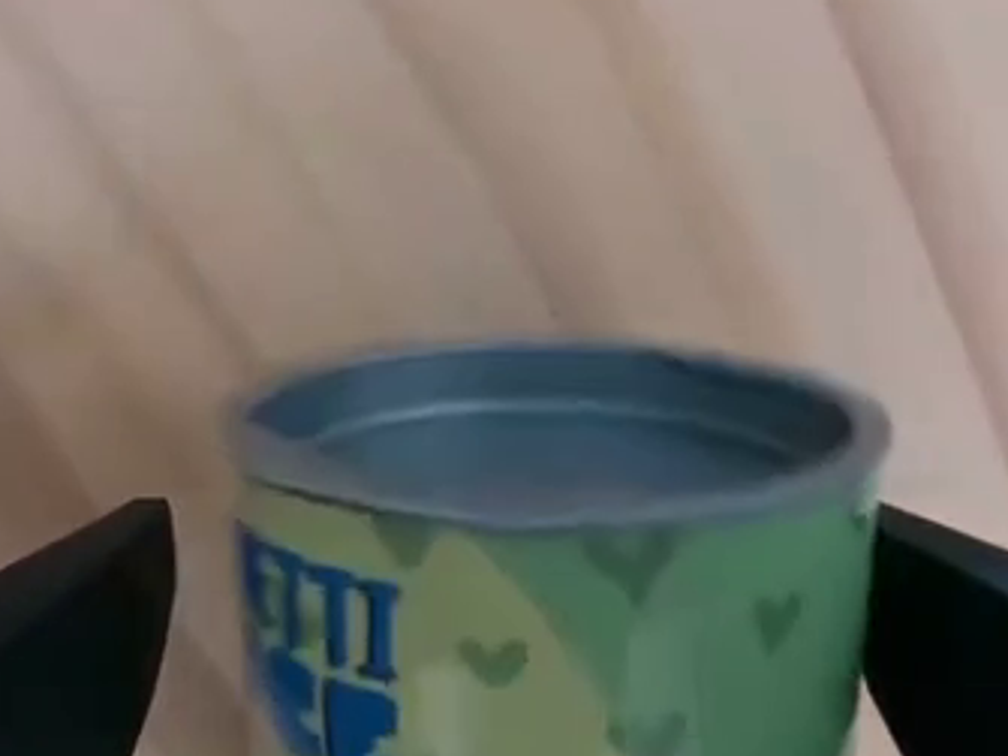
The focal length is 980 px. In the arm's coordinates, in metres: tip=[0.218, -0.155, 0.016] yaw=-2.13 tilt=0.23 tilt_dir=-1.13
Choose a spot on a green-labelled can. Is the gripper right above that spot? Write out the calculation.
Green-labelled can: pixel (558, 609)
Where the gripper would land: (519, 535)
Offset right in the picture ≈ -0.006 m, after correcting for the viewing angle (in raw pixels, the point is right of the landing spot)
Offset up in the picture ≈ 0.007 m, after correcting for the viewing angle (in raw pixels, the point is below the landing spot)
Picture right, in the arm's axes = (cos(yaw), sin(yaw)) = (cos(-2.13), sin(-2.13)) = (-0.531, -0.848)
Picture up, in the arm's axes = (-sin(yaw), cos(yaw)) = (0.848, -0.531)
Move = offset right × picture right + offset up × picture up = -0.006 × (-0.531, -0.848) + 0.007 × (0.848, -0.531) = (0.009, 0.001) m
Goal = tip + move = (0.218, -0.155) + (0.009, 0.001) = (0.227, -0.154) m
Distance to move = √(0.009² + 0.001²) = 0.009 m
Lined up (within 0.02 m)? 0.009 < 0.02, so yes
